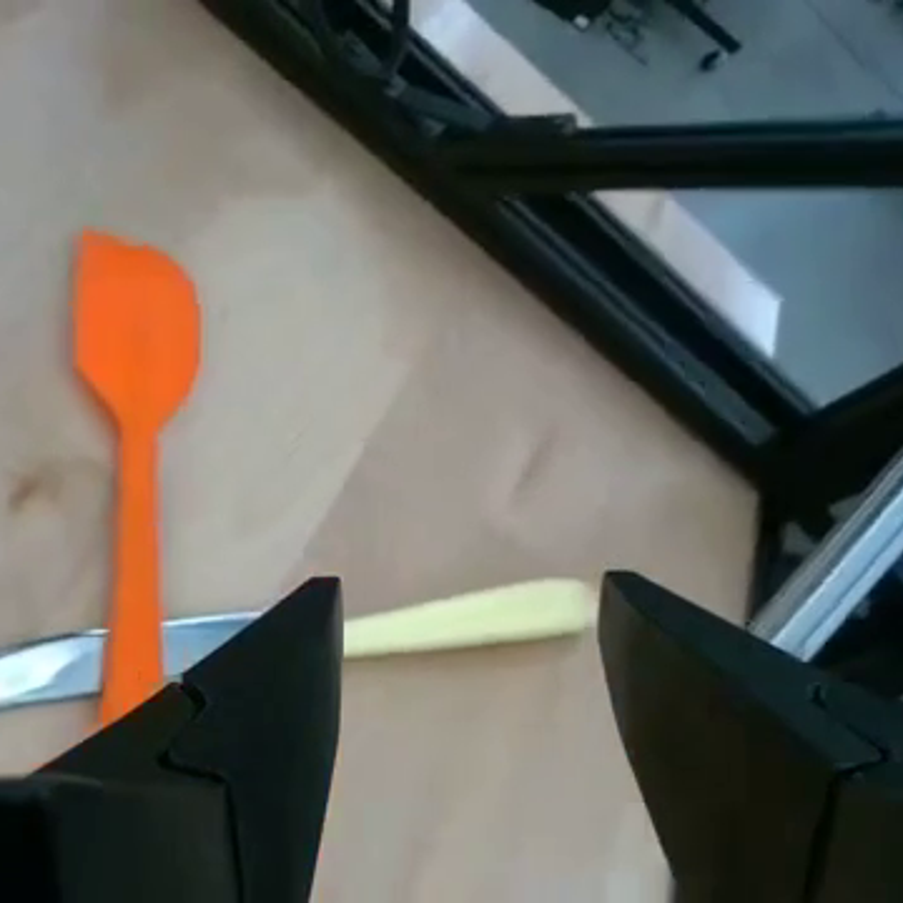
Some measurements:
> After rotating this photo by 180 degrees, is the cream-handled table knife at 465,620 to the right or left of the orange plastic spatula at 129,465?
left
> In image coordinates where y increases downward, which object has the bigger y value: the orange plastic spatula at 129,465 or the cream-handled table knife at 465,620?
the cream-handled table knife
